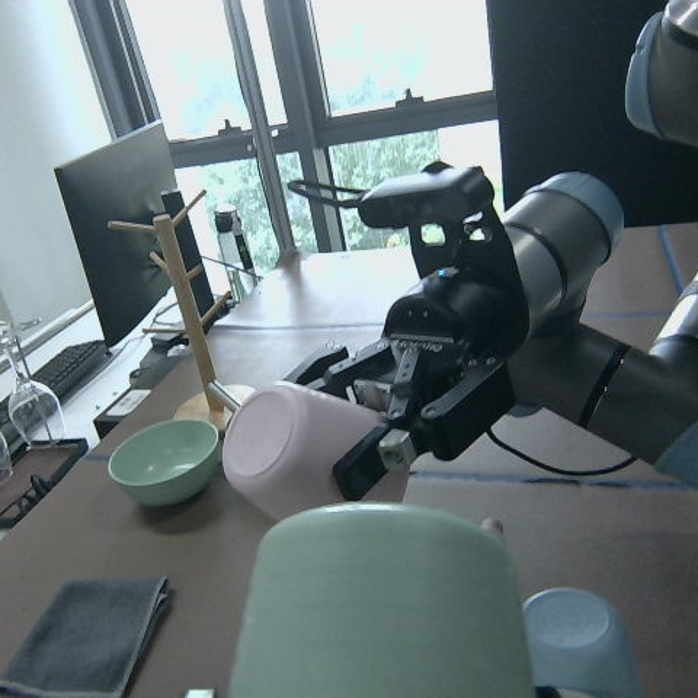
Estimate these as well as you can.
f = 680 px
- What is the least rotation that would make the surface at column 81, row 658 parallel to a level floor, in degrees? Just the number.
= 2
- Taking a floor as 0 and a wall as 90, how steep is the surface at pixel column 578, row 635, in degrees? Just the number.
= 4
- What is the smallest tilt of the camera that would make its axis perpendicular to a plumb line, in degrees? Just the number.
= 25
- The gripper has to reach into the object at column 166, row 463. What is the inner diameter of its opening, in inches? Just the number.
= 4.9
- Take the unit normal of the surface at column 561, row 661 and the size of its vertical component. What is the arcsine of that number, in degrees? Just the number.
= 63
